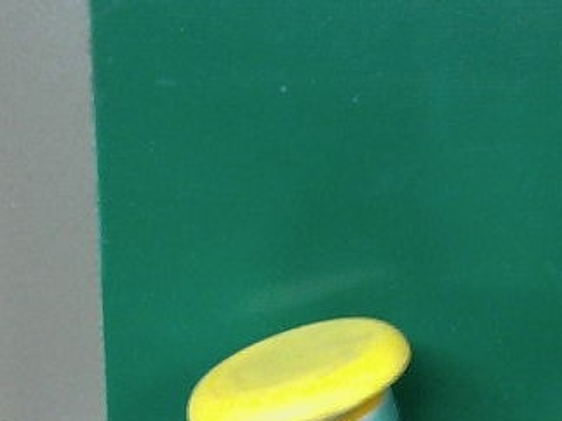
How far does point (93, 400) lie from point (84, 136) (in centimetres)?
8.0

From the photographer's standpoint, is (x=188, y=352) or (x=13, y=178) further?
(x=13, y=178)

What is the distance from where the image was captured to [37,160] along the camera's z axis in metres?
0.241

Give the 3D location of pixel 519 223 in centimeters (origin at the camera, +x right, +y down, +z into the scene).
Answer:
(4.4, 0.2, 14.8)

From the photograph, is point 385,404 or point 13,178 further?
point 13,178

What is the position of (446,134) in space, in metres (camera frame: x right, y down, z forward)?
(0.030, -0.014, 0.149)

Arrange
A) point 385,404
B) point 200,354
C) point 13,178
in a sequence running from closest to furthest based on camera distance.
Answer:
point 385,404 → point 200,354 → point 13,178

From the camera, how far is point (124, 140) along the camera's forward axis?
0.526 ft

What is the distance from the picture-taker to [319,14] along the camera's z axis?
15.0cm

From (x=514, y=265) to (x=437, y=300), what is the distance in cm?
1.6

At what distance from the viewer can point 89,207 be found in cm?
24.0

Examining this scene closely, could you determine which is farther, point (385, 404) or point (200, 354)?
point (200, 354)

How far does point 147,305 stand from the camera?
6.49 inches

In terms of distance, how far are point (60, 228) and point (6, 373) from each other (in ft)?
0.167

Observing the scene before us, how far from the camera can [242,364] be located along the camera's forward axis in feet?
0.490

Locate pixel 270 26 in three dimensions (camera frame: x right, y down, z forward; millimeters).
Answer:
(-2, -34, 152)

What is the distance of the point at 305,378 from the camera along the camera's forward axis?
13.6cm

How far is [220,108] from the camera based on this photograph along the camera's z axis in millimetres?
156

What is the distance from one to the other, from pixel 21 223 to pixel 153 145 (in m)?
0.102

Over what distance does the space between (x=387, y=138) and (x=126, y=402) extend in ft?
0.253

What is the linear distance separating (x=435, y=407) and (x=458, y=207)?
0.040m

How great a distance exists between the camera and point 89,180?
0.239 meters

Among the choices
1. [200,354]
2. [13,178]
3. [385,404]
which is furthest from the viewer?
[13,178]
